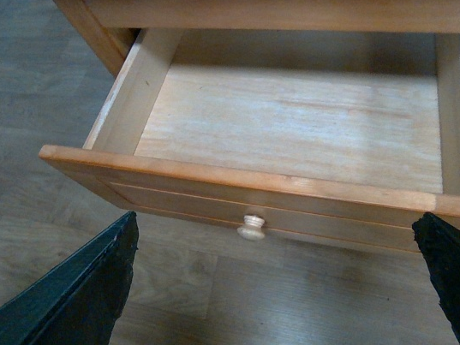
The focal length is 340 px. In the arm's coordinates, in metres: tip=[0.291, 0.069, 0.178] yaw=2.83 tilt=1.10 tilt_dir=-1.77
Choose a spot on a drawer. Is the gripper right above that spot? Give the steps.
Drawer: pixel (295, 131)
Where the gripper would land: (317, 333)
Gap right in the image ≈ 0.002 m
Gap up in the image ≈ 0.179 m
Image right, in the arm's axes = (cos(yaw), sin(yaw)) = (cos(2.83), sin(2.83)) = (-0.952, 0.307)
Image up, in the arm's axes = (-sin(yaw), cos(yaw)) = (-0.307, -0.952)
Move = gap right × image right + gap up × image up = 0.002 × (-0.952, 0.307) + 0.179 × (-0.307, -0.952) = (-0.057, -0.170) m
New position = tip + move = (0.291, 0.069) + (-0.057, -0.170) = (0.234, -0.101) m
Distance to move = √((-0.057)² + (-0.170)²) = 0.179 m
Lined up (within 0.02 m)? 0.179 ≥ 0.02, so no
